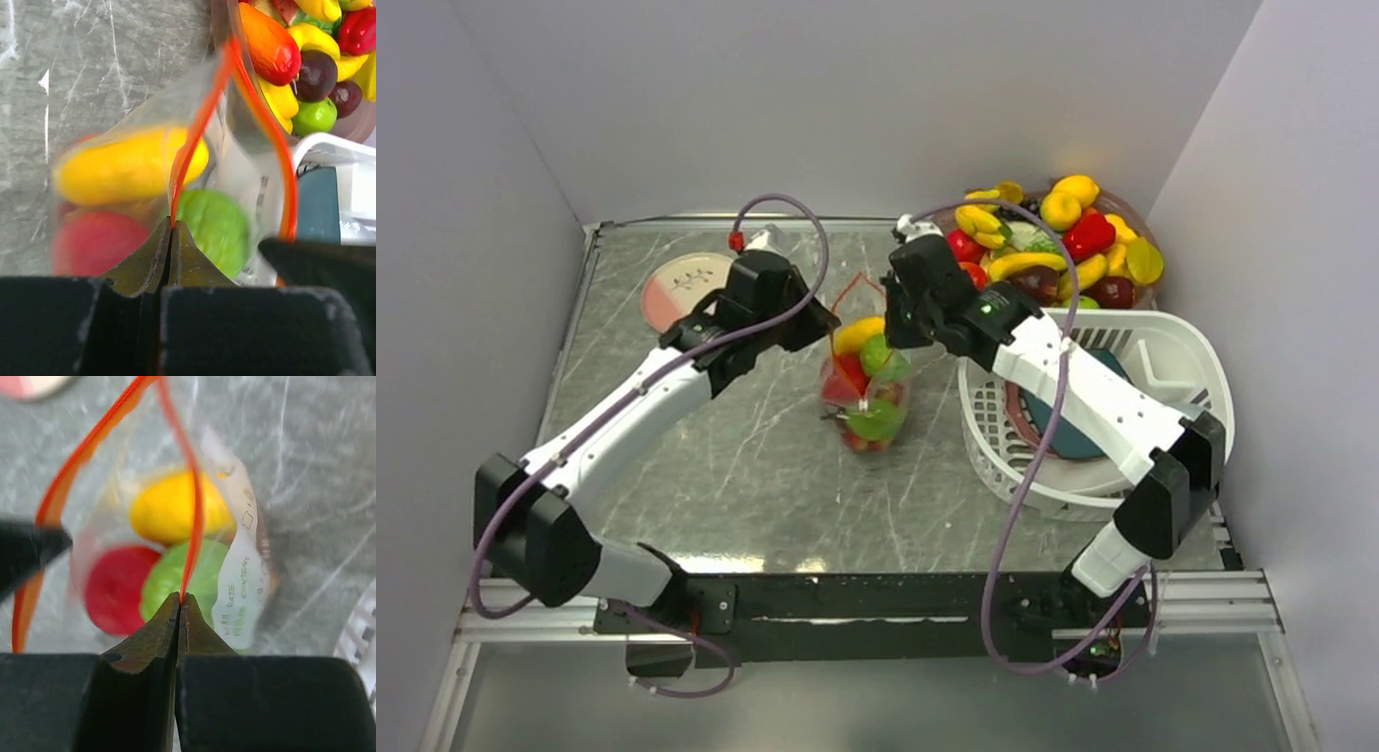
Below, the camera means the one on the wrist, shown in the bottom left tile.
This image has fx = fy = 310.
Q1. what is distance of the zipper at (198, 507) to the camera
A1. around 21.5cm

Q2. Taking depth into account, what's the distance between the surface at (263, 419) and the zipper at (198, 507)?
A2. around 20.8cm

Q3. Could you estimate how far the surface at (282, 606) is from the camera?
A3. around 36.1cm

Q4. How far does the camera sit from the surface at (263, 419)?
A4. around 35.6cm

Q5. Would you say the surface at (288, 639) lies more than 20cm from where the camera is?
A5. yes

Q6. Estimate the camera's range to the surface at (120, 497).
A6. around 40.6cm

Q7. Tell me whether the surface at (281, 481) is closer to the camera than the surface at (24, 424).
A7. yes

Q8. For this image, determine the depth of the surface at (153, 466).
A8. around 39.2cm

